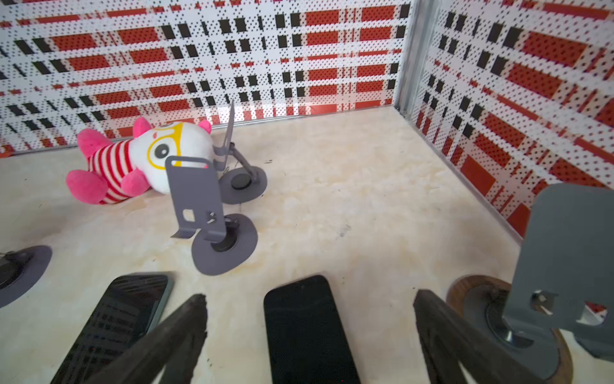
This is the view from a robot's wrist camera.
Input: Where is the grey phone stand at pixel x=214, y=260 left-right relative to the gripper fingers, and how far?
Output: 0.117 m left or so.
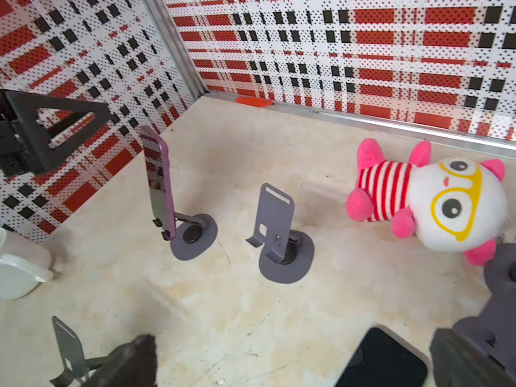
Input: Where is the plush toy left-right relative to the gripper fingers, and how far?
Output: 0.178 m right or so.
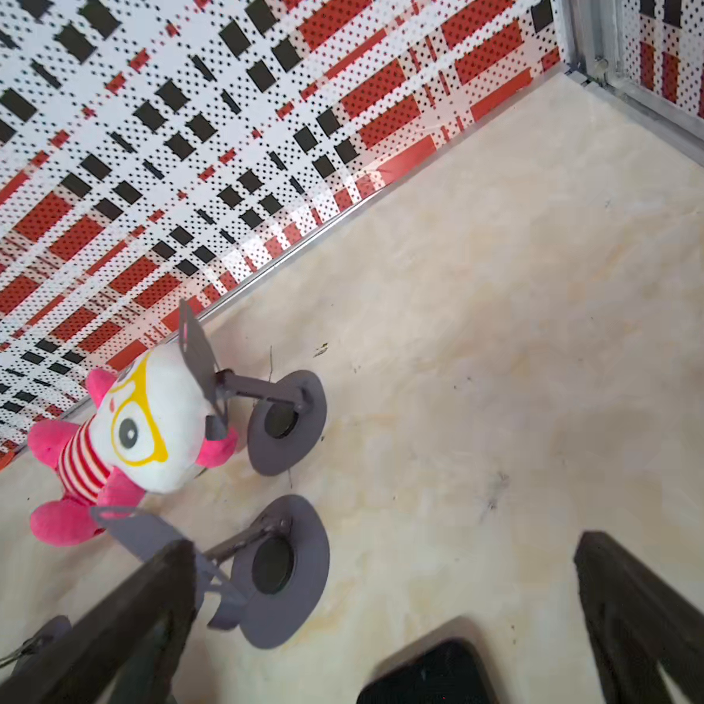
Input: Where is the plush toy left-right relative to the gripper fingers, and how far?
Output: 0.191 m left or so.
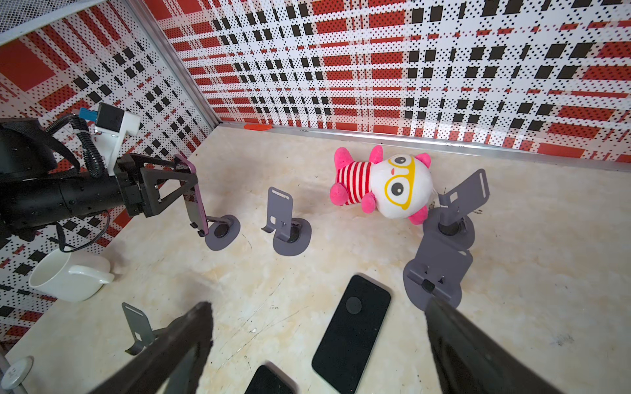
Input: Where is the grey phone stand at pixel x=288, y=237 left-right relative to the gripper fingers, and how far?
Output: 0.054 m left or so.
